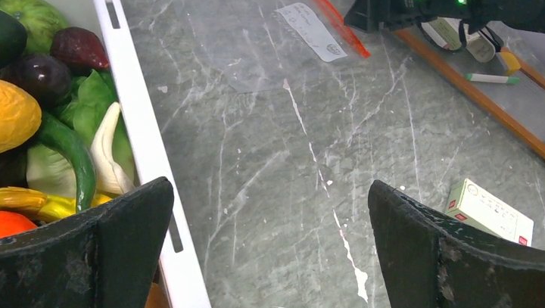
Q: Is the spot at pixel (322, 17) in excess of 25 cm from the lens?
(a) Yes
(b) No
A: (a)
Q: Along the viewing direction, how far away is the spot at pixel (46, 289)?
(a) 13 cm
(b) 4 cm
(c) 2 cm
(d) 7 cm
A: (d)
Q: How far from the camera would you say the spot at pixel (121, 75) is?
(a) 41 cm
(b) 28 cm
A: (b)
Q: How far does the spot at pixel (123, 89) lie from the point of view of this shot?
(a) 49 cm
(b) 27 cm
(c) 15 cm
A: (b)
